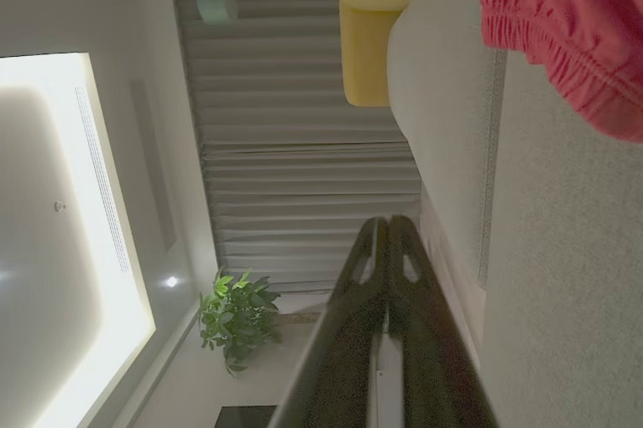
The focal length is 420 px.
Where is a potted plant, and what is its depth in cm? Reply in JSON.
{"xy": [237, 319], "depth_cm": 339.6}
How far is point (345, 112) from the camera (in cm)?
370.5
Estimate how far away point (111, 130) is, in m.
3.031
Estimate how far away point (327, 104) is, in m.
3.684
